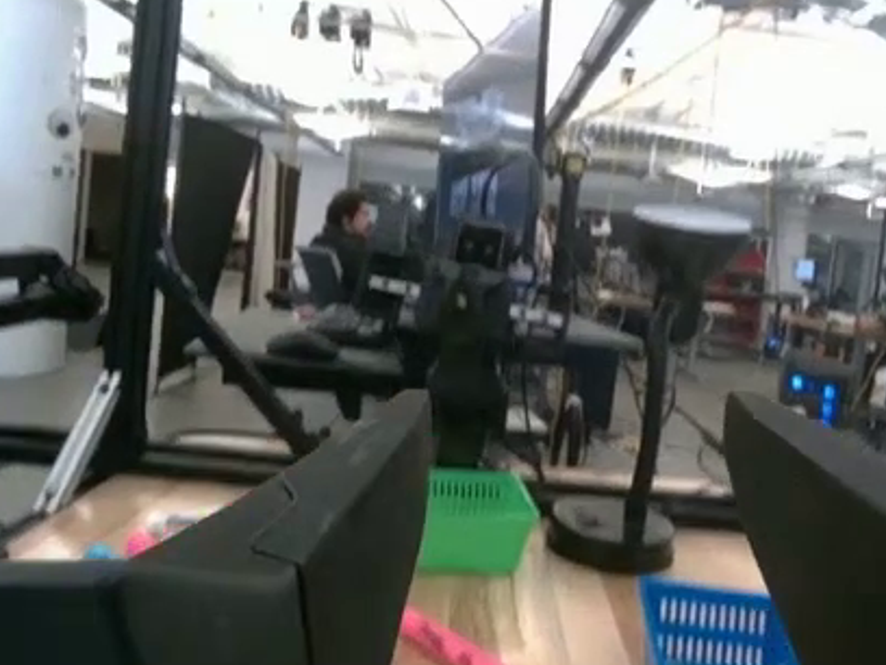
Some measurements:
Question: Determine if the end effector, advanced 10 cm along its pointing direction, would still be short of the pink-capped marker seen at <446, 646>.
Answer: Yes.

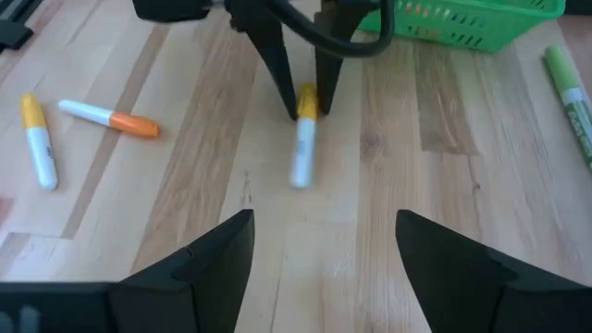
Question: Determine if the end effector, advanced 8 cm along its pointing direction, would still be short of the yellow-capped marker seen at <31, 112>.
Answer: Yes.

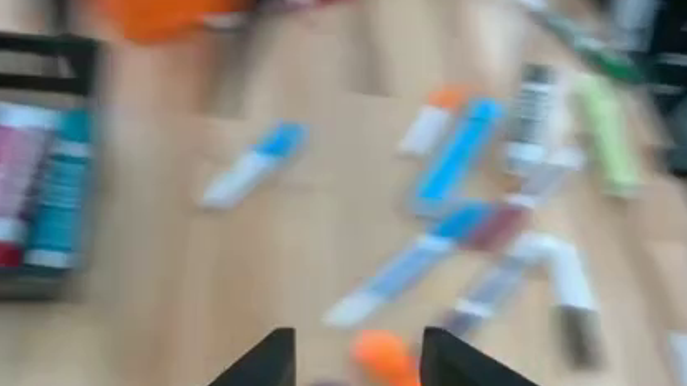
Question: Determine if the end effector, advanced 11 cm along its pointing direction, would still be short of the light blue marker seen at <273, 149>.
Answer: Yes.

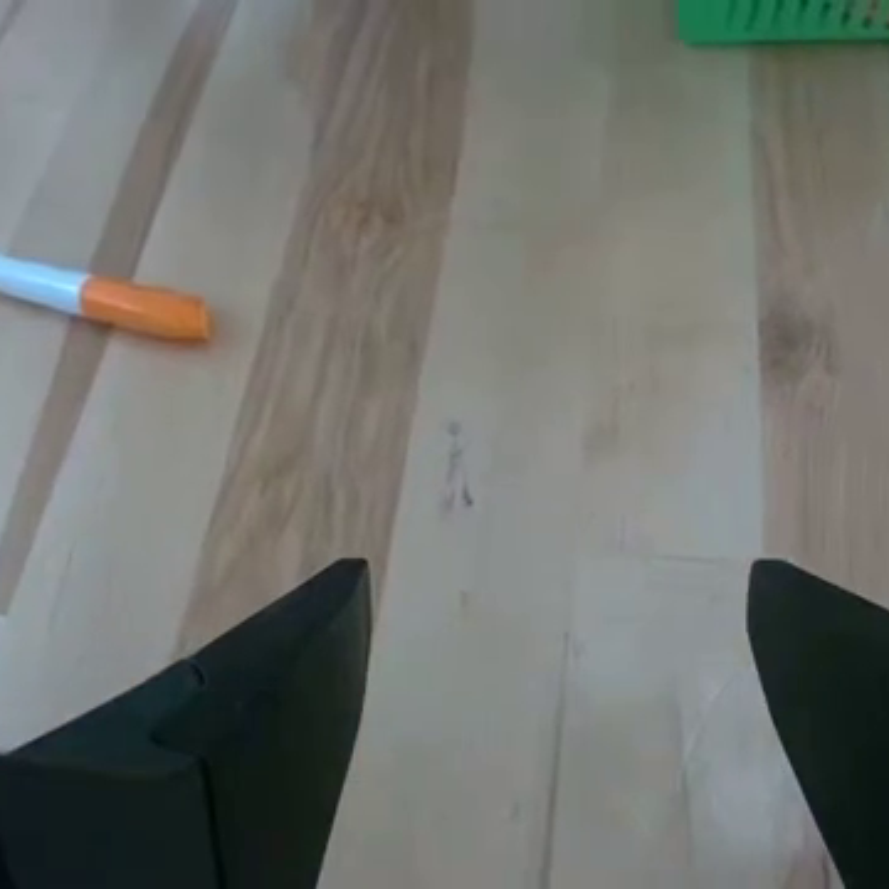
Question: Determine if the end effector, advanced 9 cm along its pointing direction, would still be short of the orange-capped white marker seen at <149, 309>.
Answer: Yes.

